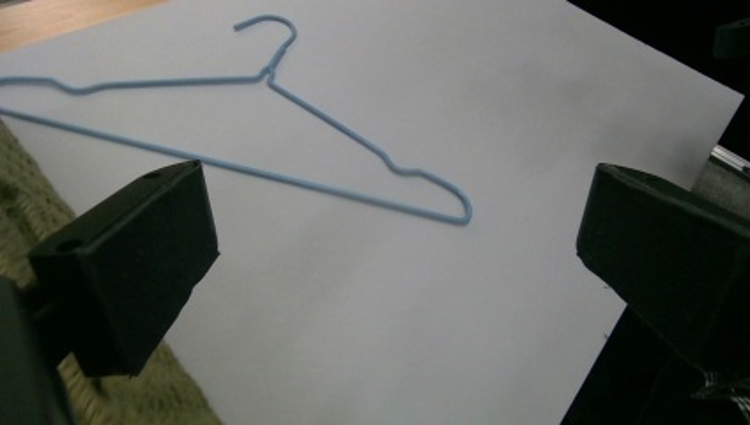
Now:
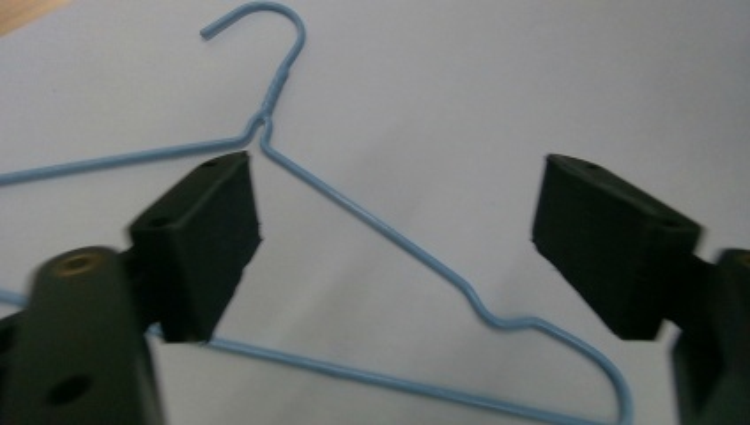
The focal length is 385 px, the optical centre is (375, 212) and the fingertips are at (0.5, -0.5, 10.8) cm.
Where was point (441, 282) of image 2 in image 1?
[368, 151]
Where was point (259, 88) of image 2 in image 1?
[267, 55]
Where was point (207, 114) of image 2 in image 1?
[236, 64]
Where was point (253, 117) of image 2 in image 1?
[264, 68]
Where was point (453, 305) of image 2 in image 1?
[375, 161]
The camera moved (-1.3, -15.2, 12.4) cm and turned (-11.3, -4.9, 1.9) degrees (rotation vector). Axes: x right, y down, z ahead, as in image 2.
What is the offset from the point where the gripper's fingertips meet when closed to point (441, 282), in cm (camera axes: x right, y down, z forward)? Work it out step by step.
In image 1: (368, 151)
Lens distortion: small
With the camera's turn undone = (368, 151) rotated by (11.3, 4.9, -1.9) degrees = (398, 69)
Disparity in y = 69 - 282 = -213 px
Pixels from centre = 69 - 212 = -143 px
Depth = (focal length · move down - pixels from centre · move ahead) / disparity = (385 · (-15.2) - (-143) · 12.4) / (-213) = (-5852 - (-1773.2)) / (-213) = -4078.8 / (-213) = 19.1 cm
Right of the camera = (x - centre x) · depth / focal length = (441 - 375) · 19.1 / 385 = 3.3 cm
Down from the camera = (y - centre y) · depth / focal length = (282 - 212) · 19.1 / 385 = 3.5 cm
From the fingertips = (right, down, depth) - fingertips = (3.3, 3.5, 19.1) - (0.5, -0.5, 10.8) = (2.8, 4.0, 8.3) cm
Would closing now pinch that exact spot? no
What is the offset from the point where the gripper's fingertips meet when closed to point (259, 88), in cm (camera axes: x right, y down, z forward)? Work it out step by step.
In image 1: (267, 55)
Lens distortion: small
With the camera's turn undone = (267, 55) rotated by (11.3, 4.9, -1.9) degrees = (285, -34)
Disparity in y = -34 - 88 = -122 px
Pixels from centre = -34 - 212 = -246 px
Depth = (focal length · move down - pixels from centre · move ahead) / disparity = (385 · (-15.2) - (-246) · 12.4) / (-122) = (-5852 - (-3050.4)) / (-122) = -2801.6 / (-122) = 23.0 cm
Right of the camera = (x - centre x) · depth / focal length = (259 - 375) · 23.0 / 385 = -6.9 cm
Down from the camera = (y - centre y) · depth / focal length = (88 - 212) · 23.0 / 385 = -7.4 cm
From the fingertips = (right, down, depth) - fingertips = (-6.9, -7.4, 23.0) - (0.5, -0.5, 10.8) = (-7.4, -6.9, 12.2) cm
Would closing now pinch that exact spot? no
